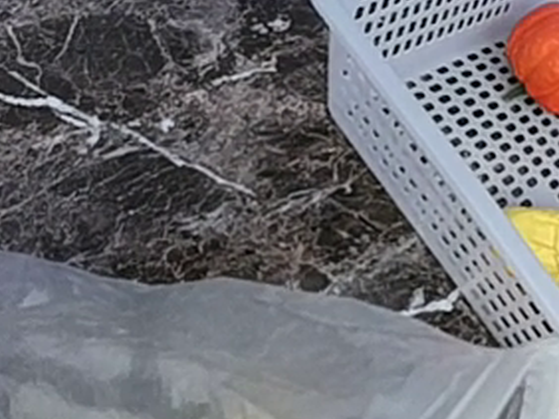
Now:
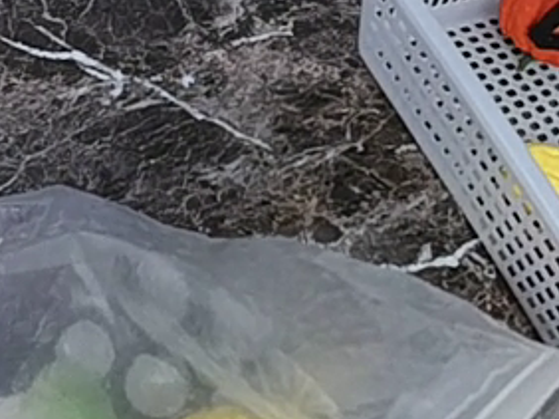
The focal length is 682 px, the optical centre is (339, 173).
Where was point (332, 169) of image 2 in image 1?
[318, 214]
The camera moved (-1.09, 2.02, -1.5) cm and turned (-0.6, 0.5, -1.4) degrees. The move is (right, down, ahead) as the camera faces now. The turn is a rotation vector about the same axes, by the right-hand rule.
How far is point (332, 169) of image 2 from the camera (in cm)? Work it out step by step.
Same point in image 1: (318, 214)
Lens distortion: small
With the camera's turn undone = (318, 214) rotated by (0.6, -0.5, 1.4) degrees = (311, 206)
Parallax in y = 206 - 169 = 37 px
Pixels from centre = 206 - 173 = 33 px
Depth = (focal length · move down - pixels from centre · move ahead) / parallax = (682 · 2.02 - 33 · (-1.5)) / 37 = (1377.64 - (-49.5)) / 37 = 1427.14 / 37 = 38.6 cm
